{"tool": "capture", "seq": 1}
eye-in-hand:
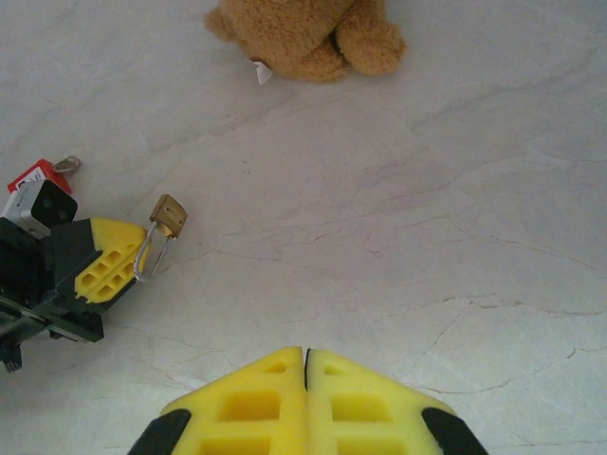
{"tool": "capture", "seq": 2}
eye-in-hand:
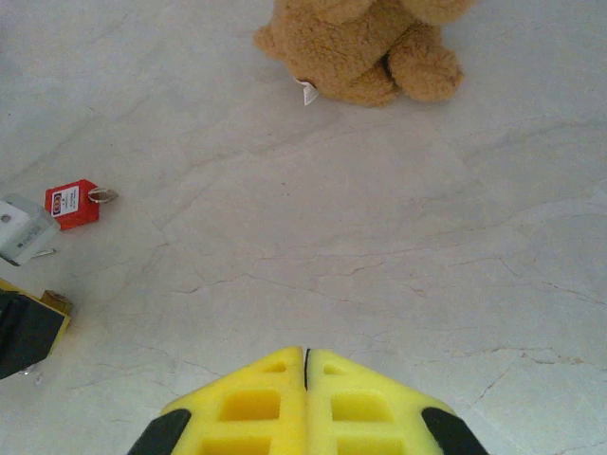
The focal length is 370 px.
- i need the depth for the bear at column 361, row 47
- Close to 11.6 inches.
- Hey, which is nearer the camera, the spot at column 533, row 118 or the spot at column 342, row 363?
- That would be the spot at column 342, row 363.
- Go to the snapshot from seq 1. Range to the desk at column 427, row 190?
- The depth is 12.4 inches.
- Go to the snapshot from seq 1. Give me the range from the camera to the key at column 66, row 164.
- 14.7 inches.
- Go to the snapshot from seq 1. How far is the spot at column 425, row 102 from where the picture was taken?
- It's 13.3 inches away.
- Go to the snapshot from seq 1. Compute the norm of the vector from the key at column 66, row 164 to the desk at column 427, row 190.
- The distance is about 13.8 inches.
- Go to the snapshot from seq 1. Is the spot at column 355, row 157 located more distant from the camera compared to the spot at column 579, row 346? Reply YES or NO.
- YES
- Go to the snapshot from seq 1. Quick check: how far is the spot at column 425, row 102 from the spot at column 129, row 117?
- Roughly 11.8 inches.
